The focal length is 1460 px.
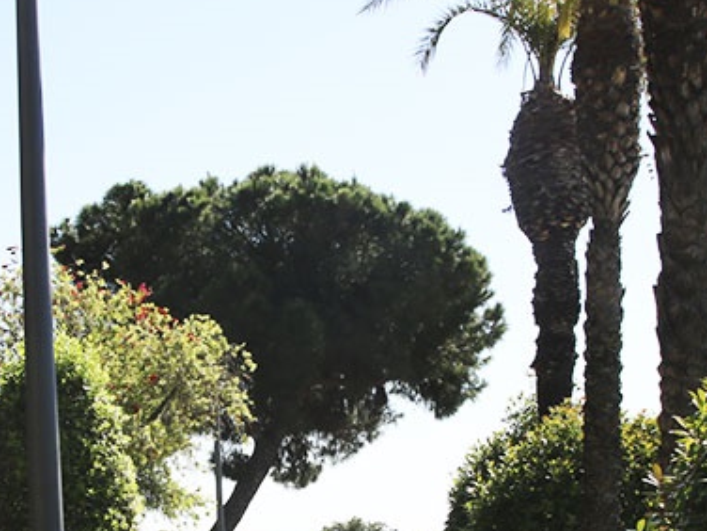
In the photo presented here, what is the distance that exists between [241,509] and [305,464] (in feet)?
6.60

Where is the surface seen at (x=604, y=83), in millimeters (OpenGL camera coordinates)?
(2880, 2077, -16997)

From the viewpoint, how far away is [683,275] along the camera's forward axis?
1307cm

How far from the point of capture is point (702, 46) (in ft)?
43.5

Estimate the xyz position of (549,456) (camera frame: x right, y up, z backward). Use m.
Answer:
(2.57, -2.51, -19.10)

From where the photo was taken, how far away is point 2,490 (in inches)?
572

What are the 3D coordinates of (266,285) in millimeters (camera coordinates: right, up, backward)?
(-2113, -484, -34968)

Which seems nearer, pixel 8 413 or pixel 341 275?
pixel 8 413

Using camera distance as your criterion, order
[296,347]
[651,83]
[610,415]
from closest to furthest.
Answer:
[651,83] → [610,415] → [296,347]

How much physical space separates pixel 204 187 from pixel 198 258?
2677 millimetres

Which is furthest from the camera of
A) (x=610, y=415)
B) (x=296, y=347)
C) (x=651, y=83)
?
(x=296, y=347)

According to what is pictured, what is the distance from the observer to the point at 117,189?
3742 centimetres

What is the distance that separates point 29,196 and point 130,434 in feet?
45.5

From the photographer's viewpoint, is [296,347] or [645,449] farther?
[296,347]

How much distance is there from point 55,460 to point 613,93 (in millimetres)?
10947

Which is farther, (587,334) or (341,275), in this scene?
(341,275)

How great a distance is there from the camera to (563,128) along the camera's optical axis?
2489cm

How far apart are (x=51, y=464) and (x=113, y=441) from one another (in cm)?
737

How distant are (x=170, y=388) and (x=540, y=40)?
8640 millimetres

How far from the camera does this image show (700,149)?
43.0 ft

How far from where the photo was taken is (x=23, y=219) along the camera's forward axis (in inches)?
306

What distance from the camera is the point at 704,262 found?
13.1 metres

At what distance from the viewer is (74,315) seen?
73.7ft
